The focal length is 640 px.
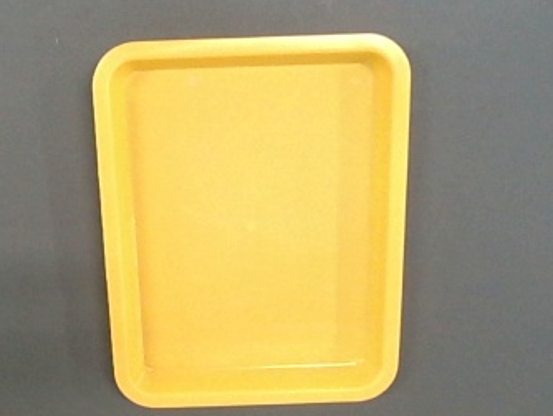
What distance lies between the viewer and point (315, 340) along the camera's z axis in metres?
0.63

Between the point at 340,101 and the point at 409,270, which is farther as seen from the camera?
the point at 409,270

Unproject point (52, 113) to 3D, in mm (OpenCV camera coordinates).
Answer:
(-200, -85, 554)

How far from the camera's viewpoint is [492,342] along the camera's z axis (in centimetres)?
64.8

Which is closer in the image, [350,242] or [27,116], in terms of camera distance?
[27,116]

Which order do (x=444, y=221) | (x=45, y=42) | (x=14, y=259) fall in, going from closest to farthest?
(x=45, y=42)
(x=14, y=259)
(x=444, y=221)

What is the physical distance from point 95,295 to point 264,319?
163 mm

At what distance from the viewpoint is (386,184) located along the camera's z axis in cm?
57.7

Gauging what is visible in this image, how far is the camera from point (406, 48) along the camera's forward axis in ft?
1.90

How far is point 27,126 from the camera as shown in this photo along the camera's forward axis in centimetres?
55.4

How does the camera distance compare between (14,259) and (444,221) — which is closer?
(14,259)

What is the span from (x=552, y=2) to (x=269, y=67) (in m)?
0.25

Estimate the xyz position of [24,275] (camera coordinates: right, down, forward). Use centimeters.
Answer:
(-23.9, 6.4, 58.1)

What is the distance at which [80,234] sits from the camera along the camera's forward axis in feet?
1.90

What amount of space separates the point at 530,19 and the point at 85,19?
15.04 inches

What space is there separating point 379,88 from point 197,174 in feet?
0.57

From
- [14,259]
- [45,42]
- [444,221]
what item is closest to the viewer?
[45,42]

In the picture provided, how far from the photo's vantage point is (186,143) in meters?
0.57

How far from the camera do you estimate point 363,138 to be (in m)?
0.59

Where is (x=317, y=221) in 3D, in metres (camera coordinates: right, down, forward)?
(0.036, 0.013, 0.600)

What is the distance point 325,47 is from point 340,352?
28.7 centimetres

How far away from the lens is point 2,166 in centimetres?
55.9

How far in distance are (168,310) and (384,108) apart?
269mm
